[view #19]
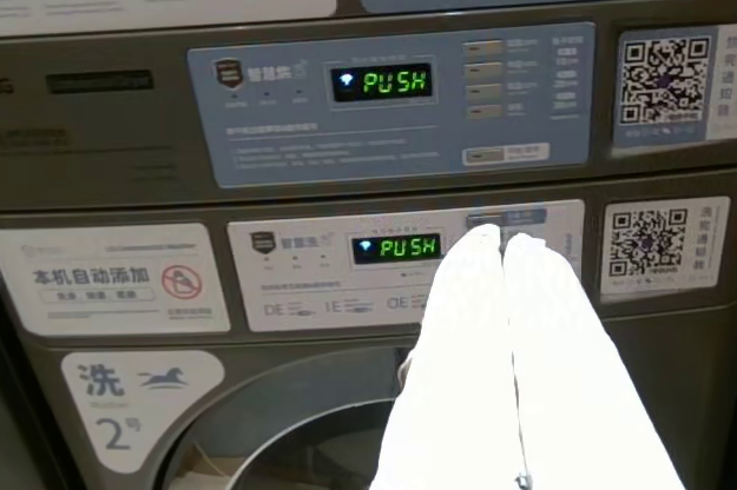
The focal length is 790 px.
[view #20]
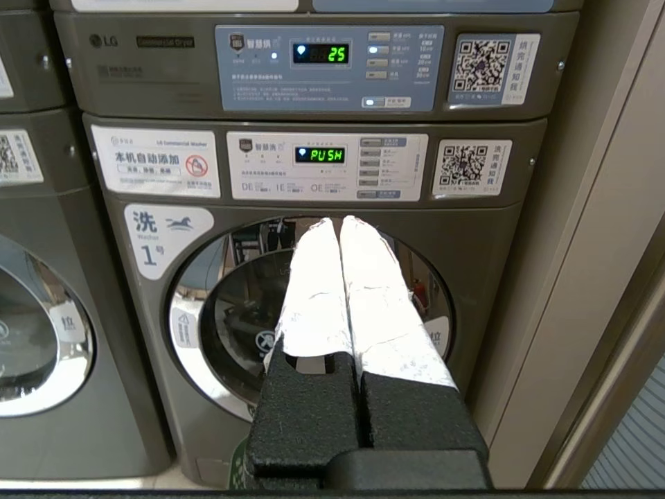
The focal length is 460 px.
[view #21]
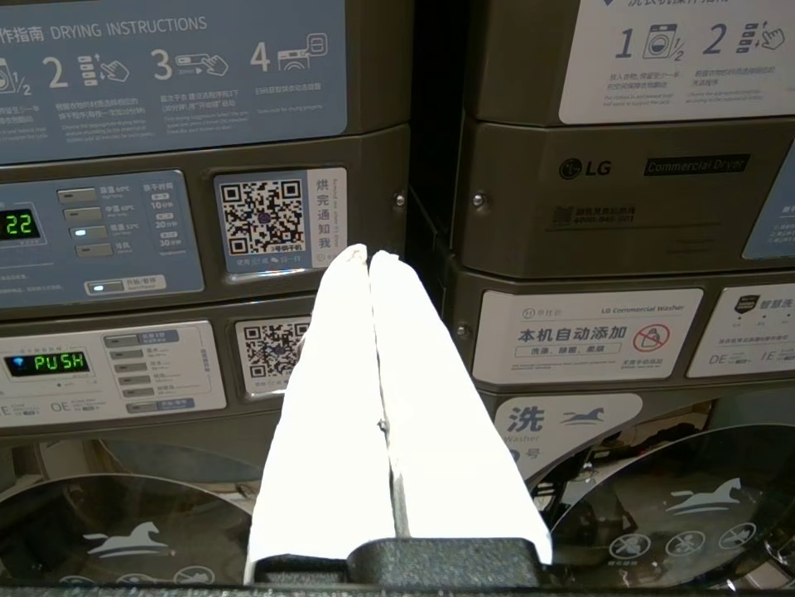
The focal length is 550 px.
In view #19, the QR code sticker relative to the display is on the right.
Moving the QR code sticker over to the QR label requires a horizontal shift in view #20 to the left.
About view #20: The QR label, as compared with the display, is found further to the left in the image.
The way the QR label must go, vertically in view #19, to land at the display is up.
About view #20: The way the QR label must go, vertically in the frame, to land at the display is up.
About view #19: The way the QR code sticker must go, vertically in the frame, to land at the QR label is down.
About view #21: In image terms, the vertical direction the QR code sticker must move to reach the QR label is down.
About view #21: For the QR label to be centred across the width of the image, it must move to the right.
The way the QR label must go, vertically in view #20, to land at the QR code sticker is up.
